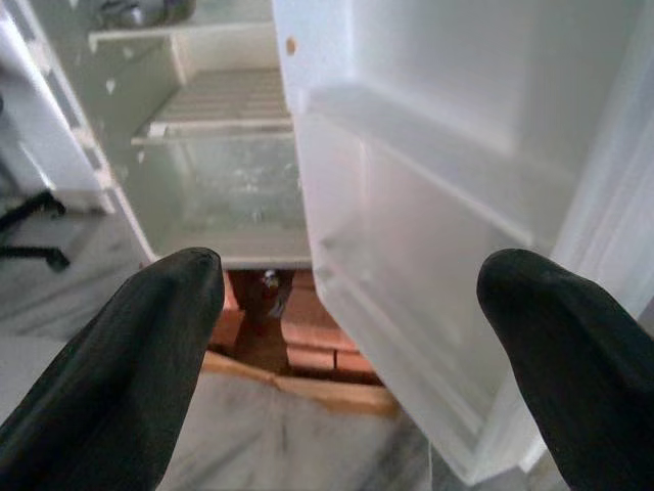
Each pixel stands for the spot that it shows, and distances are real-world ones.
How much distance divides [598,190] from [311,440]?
729mm

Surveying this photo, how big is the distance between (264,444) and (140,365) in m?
0.821

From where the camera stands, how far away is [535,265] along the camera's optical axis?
86mm

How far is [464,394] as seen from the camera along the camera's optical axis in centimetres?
40.0

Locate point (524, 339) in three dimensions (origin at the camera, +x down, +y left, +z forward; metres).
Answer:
(0.019, -0.040, 0.084)

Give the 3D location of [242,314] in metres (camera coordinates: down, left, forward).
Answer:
(0.153, 0.186, 0.929)

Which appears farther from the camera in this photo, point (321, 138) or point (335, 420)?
point (335, 420)

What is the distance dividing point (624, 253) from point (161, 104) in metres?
0.797

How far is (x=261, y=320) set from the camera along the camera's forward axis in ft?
3.155

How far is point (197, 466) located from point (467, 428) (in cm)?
57.6

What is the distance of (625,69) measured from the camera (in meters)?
0.191

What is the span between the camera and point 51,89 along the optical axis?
57.2 centimetres

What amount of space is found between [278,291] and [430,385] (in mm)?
593

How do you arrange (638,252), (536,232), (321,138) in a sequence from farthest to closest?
1. (321,138)
2. (536,232)
3. (638,252)

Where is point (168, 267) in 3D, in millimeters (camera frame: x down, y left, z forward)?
(4, 31, 81)

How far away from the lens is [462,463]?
0.430 metres

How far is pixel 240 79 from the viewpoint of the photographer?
2.750 ft

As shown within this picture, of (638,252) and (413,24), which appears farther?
(413,24)

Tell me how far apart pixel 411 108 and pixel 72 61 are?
495 millimetres

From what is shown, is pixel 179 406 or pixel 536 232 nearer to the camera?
pixel 179 406

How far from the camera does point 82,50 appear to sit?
1.969 ft

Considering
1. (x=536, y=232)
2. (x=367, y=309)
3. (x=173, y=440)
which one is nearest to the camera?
(x=173, y=440)

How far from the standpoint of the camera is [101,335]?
0.064 meters
